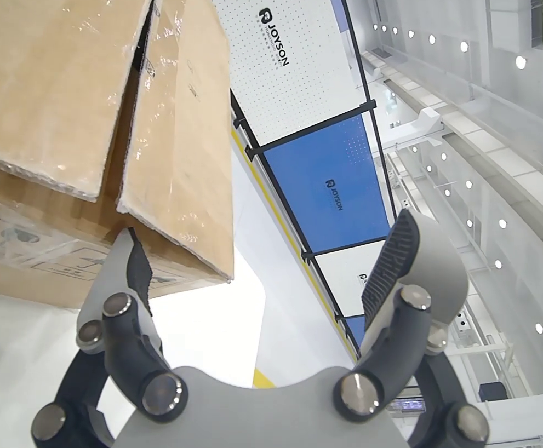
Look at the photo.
between point 312,237 and point 321,194 which is further from camera
point 312,237

nearer the camera? point 346,227 or point 533,423
point 346,227

Could you work out the distance between point 347,40 and point 321,194? Measure in metres.
1.47 metres

Does point 347,40 lie farther from the camera than point 373,249? Reply YES or NO.
NO

